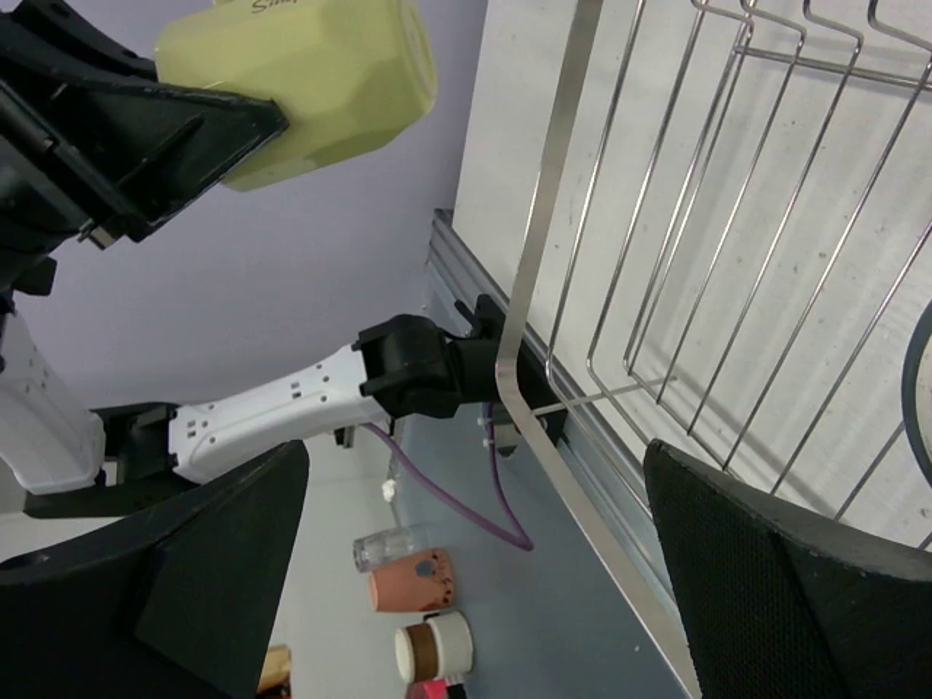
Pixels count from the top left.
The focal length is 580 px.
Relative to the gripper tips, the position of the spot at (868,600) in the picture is lower.
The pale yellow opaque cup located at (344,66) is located 17.8 centimetres from the end effector's fingertips.
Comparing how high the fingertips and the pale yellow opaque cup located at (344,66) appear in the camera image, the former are lower.
